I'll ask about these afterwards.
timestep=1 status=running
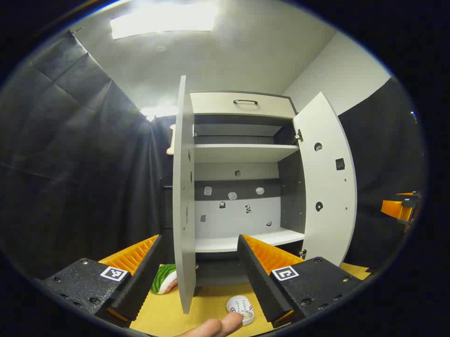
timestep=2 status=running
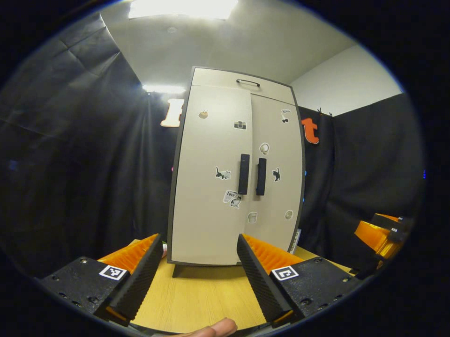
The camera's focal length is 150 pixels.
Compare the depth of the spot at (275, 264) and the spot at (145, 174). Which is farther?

the spot at (145, 174)

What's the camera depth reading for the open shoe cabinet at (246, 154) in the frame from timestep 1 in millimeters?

around 681 millimetres

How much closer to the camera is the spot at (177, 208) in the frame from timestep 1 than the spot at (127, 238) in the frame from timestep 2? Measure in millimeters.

497 millimetres

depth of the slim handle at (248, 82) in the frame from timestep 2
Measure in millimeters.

around 641 millimetres

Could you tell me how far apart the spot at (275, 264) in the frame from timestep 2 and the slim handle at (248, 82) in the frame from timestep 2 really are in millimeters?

around 801 millimetres

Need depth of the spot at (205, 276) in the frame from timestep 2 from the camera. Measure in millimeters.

around 538 millimetres

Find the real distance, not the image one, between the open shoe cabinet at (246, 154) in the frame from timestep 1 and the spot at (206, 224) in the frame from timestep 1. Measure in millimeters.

around 448 millimetres

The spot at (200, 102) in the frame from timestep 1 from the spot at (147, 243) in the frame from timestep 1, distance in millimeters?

around 638 millimetres

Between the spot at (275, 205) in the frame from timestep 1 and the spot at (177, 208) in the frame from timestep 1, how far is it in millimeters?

around 695 millimetres

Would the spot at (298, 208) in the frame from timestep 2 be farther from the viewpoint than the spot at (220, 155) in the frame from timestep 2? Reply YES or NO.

YES

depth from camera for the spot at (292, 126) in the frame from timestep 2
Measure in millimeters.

around 673 millimetres

